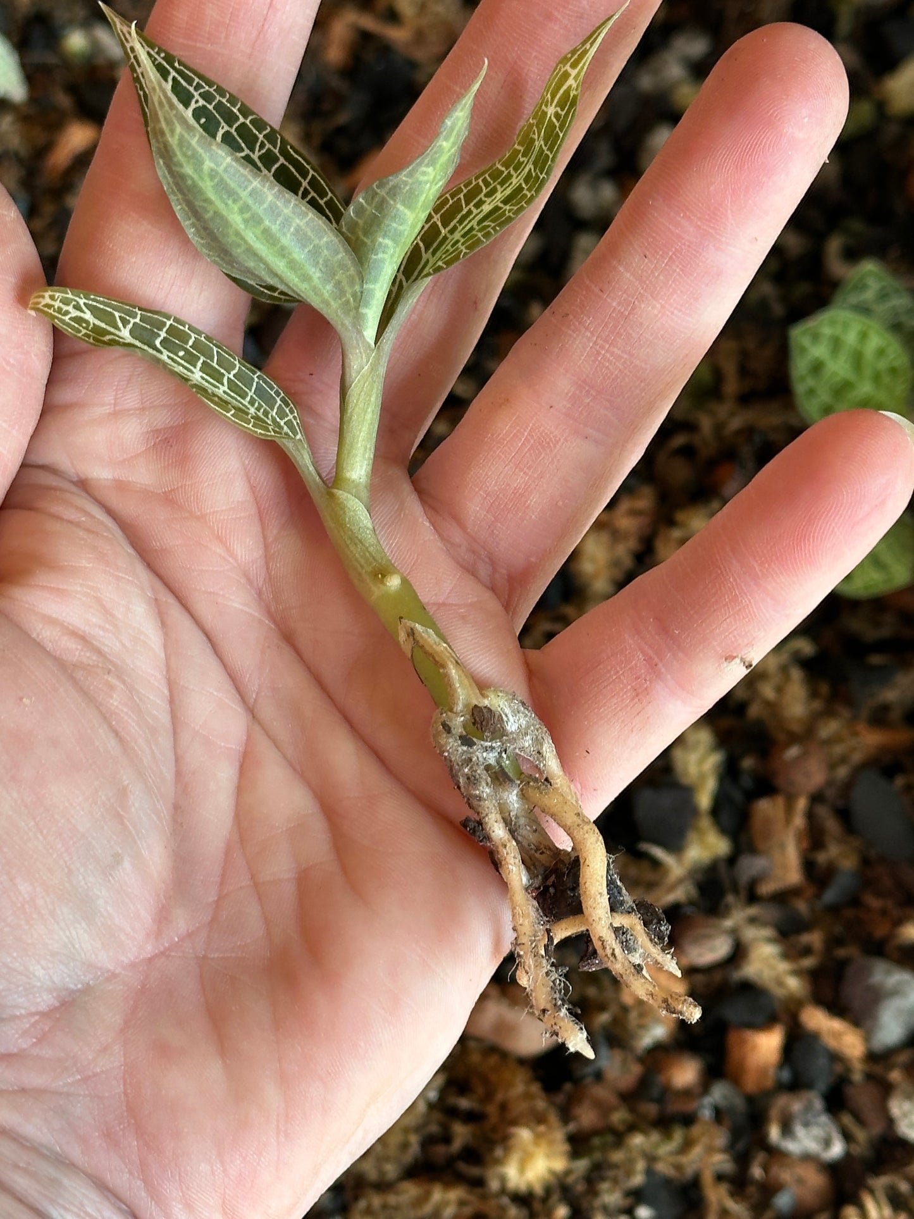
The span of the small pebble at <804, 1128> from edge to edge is 8 millimetres.
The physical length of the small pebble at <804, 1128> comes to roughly 12 millimetres.
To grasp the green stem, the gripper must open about 5 millimetres.
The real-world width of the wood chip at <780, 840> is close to 8 millimetres.
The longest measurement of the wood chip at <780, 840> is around 14 millimetres.
